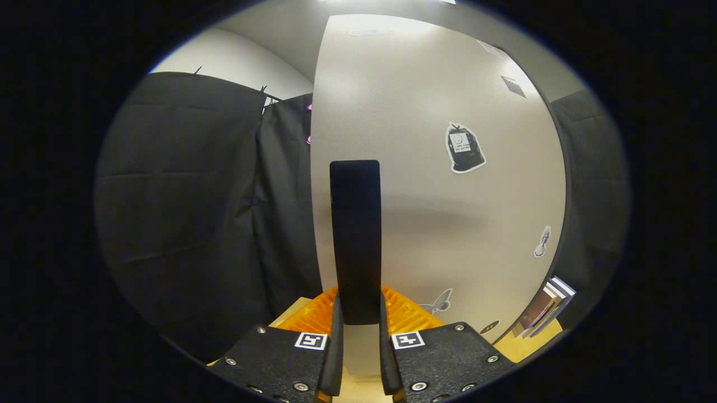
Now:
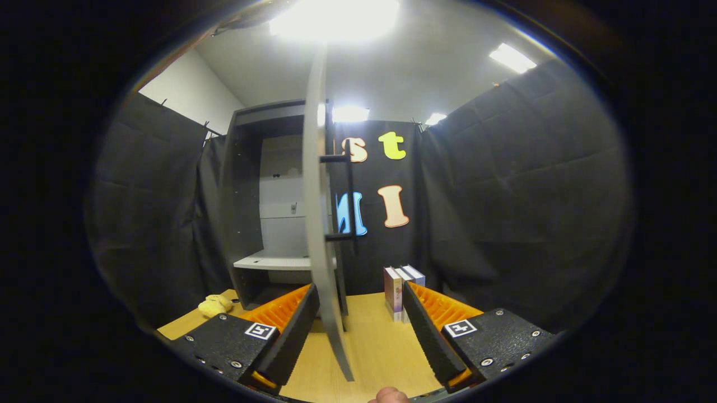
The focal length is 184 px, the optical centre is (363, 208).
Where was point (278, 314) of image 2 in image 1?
on the gripper
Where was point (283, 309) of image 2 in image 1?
on the gripper
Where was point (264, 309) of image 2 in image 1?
on the gripper
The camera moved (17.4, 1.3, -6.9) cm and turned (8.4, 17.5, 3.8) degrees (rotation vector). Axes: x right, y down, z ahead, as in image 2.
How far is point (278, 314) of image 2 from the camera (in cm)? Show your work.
Same point in image 1: it moves with the camera, so can't triangulate
Estimated depth ≈ 9.1 cm
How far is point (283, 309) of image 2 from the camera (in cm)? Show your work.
Same point in image 1: it moves with the camera, so can't triangulate
Estimated depth ≈ 9.8 cm
